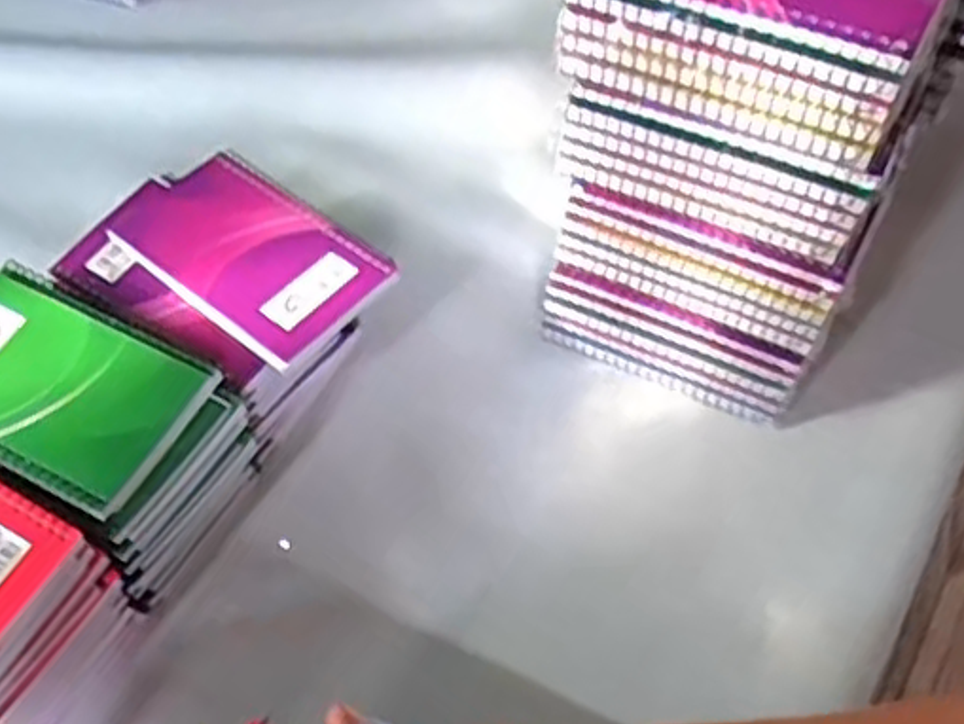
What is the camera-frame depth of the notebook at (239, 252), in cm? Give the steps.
Edges: (154, 182), (342, 323)
Real span parallel to the image plane ≈ 11.9 cm
Apparent span = √((342 - 154)² + (323 - 182)²) = 235 px
Focal length ≈ 1070 px
Depth = focal length × real span / apparent span = 1070 × 11.9 / 235 = 54.2 cm
